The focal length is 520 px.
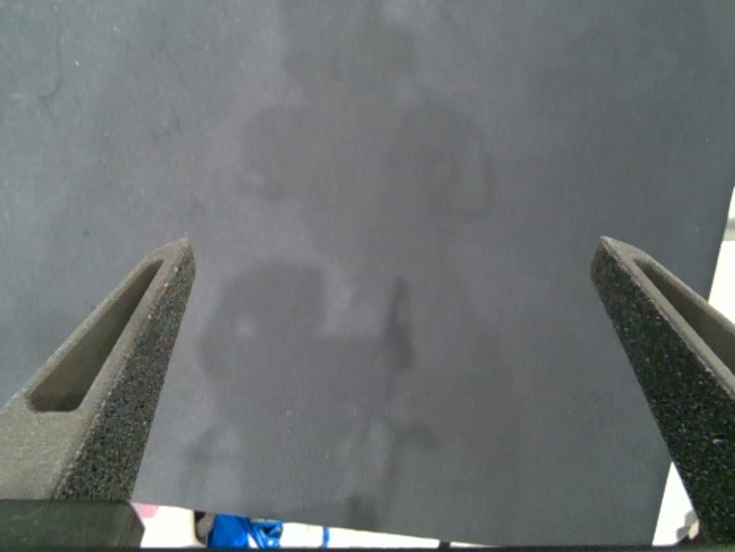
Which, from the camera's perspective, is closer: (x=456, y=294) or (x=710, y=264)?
(x=456, y=294)

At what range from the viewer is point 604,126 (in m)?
0.357

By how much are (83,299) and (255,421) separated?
129 mm

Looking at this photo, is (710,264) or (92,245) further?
(710,264)

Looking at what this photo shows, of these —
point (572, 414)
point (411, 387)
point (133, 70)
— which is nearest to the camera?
point (133, 70)

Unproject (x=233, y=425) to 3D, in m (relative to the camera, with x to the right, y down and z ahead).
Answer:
(-0.085, 0.095, 0.321)

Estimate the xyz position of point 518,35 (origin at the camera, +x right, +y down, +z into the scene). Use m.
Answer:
(0.099, -0.158, 0.342)

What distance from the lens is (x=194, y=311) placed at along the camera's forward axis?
0.313 m

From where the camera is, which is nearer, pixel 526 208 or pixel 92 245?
pixel 92 245

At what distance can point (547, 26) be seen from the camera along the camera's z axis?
346 mm

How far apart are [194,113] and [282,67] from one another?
0.061 m

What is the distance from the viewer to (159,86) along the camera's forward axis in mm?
301

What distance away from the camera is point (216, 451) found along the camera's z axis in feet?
1.050

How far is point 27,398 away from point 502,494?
0.345 m

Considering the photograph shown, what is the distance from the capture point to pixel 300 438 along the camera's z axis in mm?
330

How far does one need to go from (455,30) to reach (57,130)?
252mm

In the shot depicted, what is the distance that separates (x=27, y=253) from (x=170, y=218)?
0.084m

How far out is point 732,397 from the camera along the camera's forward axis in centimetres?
8.0

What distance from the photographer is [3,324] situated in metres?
0.292

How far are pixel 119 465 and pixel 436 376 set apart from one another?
0.279 meters

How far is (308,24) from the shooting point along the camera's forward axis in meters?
0.316

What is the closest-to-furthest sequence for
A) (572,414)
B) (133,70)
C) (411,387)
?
(133,70), (411,387), (572,414)

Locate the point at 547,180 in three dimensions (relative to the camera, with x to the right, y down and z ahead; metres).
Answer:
(0.121, -0.065, 0.352)
